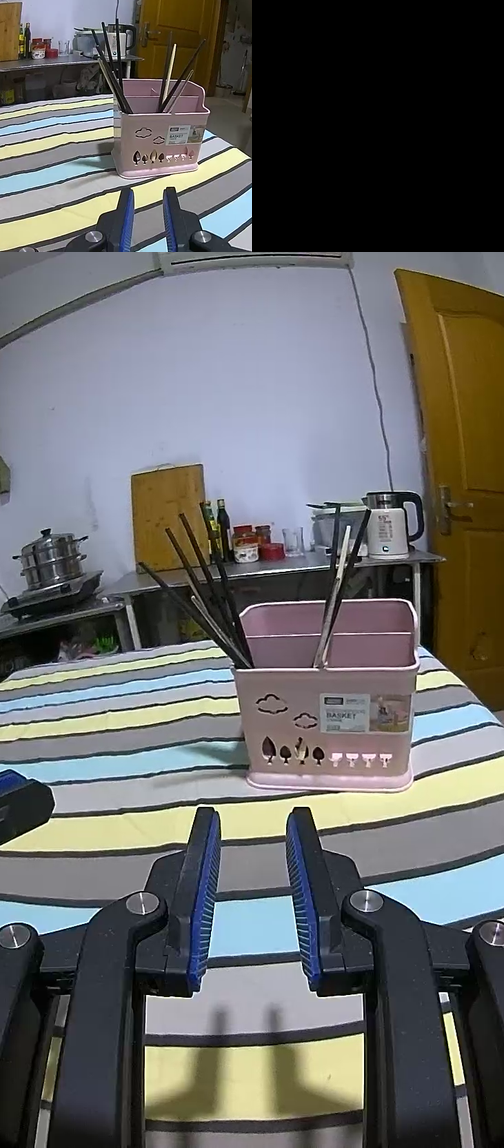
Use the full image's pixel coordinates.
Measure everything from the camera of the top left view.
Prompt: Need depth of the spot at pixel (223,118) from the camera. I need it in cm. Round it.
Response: 263 cm

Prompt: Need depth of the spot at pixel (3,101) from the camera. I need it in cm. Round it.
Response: 143 cm

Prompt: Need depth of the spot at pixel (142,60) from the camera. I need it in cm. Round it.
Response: 165 cm

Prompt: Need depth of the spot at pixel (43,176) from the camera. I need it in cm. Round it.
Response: 34 cm

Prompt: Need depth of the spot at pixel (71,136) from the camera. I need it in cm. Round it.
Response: 47 cm

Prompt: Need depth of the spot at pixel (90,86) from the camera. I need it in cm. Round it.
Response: 172 cm

